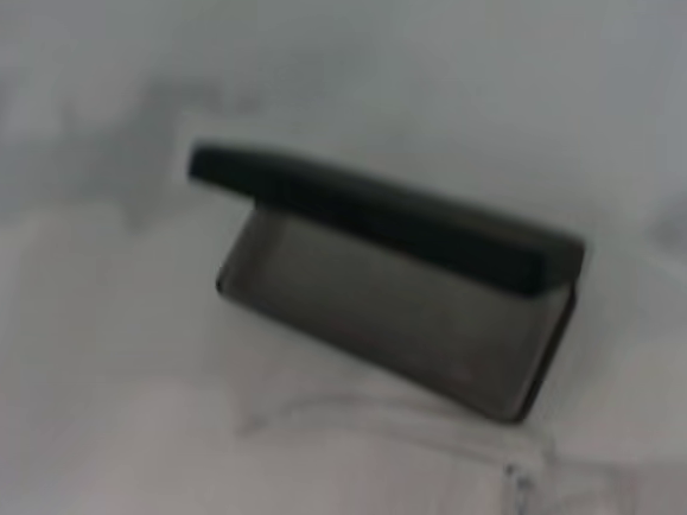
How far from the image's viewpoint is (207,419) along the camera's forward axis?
1.118 feet

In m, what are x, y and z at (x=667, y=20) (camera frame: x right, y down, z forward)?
(0.150, -0.110, 0.336)

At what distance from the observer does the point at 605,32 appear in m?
0.34

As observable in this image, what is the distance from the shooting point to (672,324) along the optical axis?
0.29 m

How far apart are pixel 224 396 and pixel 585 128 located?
0.21 meters

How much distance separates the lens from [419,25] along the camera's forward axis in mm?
371

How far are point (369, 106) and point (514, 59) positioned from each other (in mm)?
73

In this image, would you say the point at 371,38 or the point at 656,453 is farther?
the point at 371,38

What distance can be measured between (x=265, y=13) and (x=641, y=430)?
29.1 centimetres

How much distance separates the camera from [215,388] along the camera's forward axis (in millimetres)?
344

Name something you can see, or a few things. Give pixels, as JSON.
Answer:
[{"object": "glasses", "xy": [511, 474]}, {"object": "case", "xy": [392, 284]}]

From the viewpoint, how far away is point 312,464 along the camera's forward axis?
31.2 centimetres

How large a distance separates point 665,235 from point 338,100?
16.9cm

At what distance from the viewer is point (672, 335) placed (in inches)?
11.30

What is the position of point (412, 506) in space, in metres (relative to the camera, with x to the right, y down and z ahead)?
(0.027, 0.099, 0.290)

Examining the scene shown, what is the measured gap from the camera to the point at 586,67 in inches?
13.32
